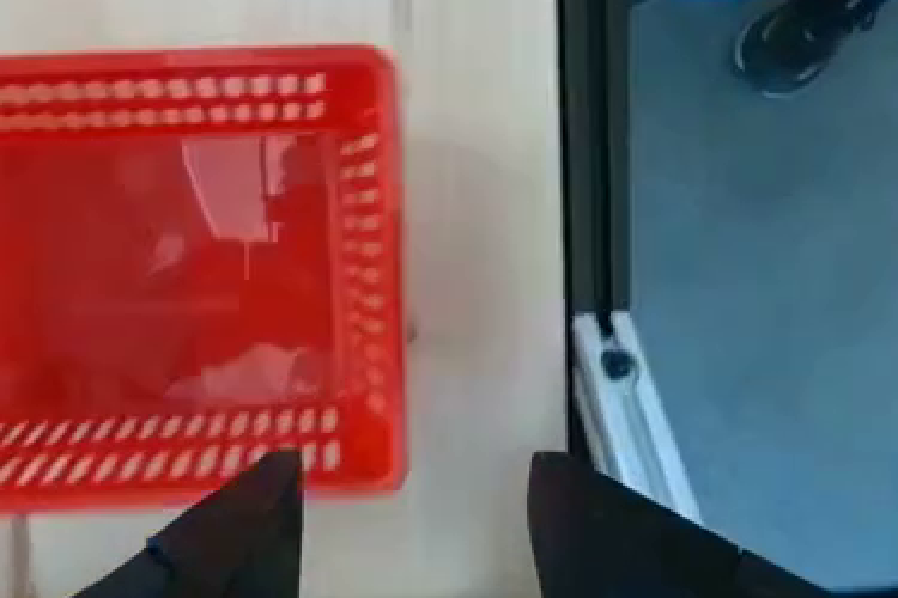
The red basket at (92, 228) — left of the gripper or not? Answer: Yes.
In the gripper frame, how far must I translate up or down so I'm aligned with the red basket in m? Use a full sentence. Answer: In end-effector coordinates, the vertical delta from the gripper's pointing axis to the red basket is 0.009 m up.
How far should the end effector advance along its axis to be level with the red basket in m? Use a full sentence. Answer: The along-axis distance from the fingertips to the red basket works out to 0.151 m.
